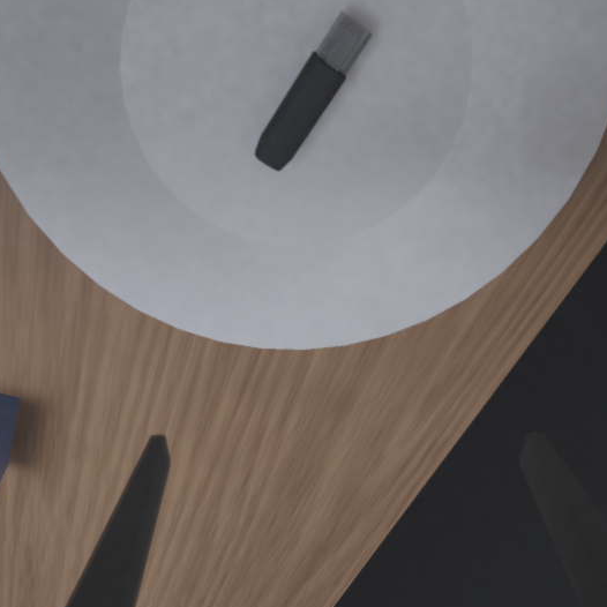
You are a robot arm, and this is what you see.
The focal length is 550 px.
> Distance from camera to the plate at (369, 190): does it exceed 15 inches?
no
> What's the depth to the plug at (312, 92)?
7.3 inches
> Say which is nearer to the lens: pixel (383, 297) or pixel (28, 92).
pixel (28, 92)
